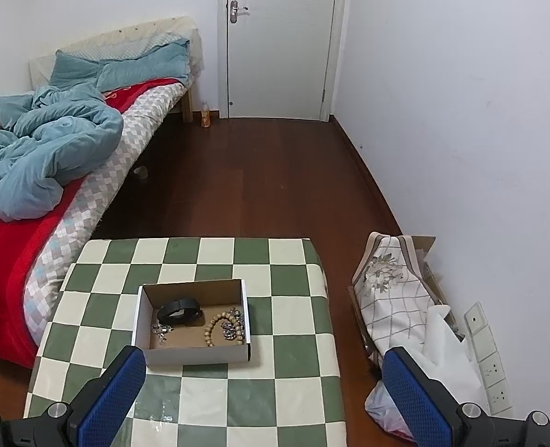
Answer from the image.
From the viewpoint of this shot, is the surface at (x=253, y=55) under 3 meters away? yes
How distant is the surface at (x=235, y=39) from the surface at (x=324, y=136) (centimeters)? I'd say 107.1 centimeters.
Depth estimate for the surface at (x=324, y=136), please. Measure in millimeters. The depth is 2211 millimeters.
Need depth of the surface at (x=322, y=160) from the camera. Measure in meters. The surface at (x=322, y=160) sits about 1.910 meters away.
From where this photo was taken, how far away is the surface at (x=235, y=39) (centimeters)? Close to 190.0 centimeters.
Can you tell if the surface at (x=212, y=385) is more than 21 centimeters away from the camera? yes
